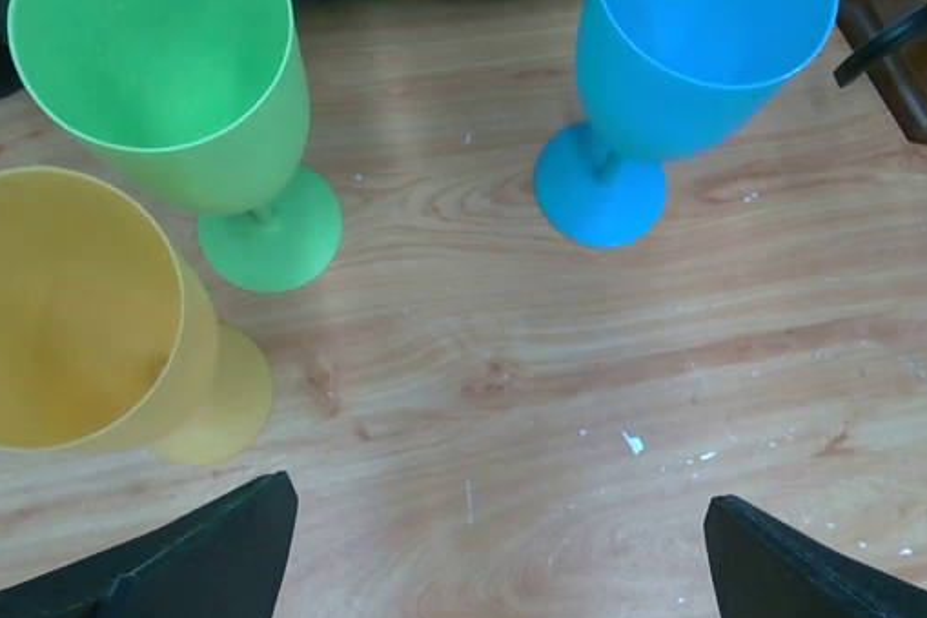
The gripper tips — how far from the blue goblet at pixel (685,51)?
approx. 254 millimetres
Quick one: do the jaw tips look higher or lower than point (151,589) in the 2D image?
higher
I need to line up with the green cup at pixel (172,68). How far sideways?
left by 135 millimetres
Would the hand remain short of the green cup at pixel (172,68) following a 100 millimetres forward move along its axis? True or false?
true
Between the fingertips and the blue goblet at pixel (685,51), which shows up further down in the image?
the fingertips
